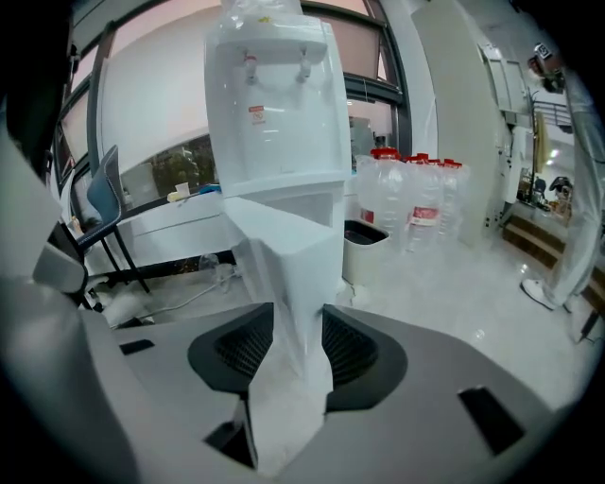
[request] Compare the depth of pixel (194, 163) and the white bin at (364, 260); which is closer to the camera?
[reply] The white bin at (364, 260)
[request] Compared with pixel (388, 194), is pixel (237, 111) farther from the camera?
[reply] No
[request] At what distance from the camera does pixel (422, 302) appear?
[reply] About 40.9 cm
[request] Now determine: pixel (332, 197) or pixel (337, 137), which is farther from the camera?
[reply] Pixel (332, 197)
[request] Straight-line distance, the white bin at (364, 260) to pixel (332, 197)?
[reply] About 25.1 cm
[request] Can you tell how far pixel (336, 133) is from the camera?
[reply] About 28.0 cm
